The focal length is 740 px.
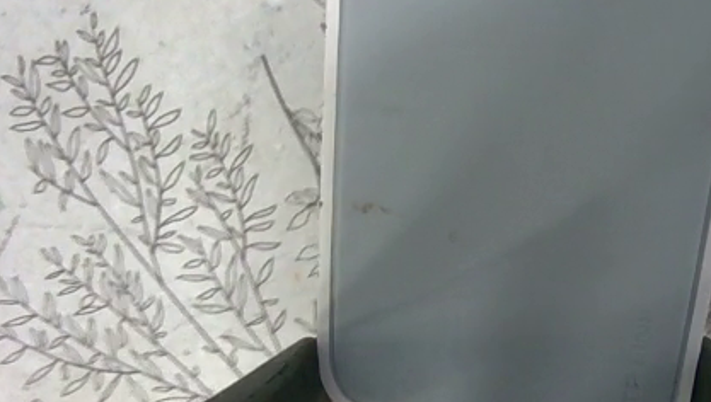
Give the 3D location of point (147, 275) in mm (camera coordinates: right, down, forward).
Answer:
(-44, 16, 170)

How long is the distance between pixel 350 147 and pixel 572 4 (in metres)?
0.043

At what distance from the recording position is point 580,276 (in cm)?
12.2

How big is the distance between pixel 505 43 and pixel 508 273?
3.9cm

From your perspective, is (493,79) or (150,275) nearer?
(493,79)

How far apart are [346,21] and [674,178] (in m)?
0.059

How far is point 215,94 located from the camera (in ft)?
0.516

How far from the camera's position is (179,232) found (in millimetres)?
166

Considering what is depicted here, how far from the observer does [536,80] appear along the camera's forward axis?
11.8cm

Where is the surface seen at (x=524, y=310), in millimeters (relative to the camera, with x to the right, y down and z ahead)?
(30, 19, 126)

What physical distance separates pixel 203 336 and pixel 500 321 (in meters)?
0.074

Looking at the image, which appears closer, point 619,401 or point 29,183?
point 619,401

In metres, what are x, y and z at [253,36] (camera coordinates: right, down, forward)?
(-0.019, -0.032, 0.153)

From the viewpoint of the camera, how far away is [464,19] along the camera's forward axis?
0.392ft

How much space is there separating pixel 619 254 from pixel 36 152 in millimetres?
119

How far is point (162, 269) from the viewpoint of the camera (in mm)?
169

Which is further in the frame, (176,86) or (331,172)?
(176,86)

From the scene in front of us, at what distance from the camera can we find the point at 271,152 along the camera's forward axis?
0.520ft

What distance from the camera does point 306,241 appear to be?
16.2 centimetres

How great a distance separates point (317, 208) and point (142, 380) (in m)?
0.059

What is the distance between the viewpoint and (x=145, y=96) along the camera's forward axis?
0.160 meters
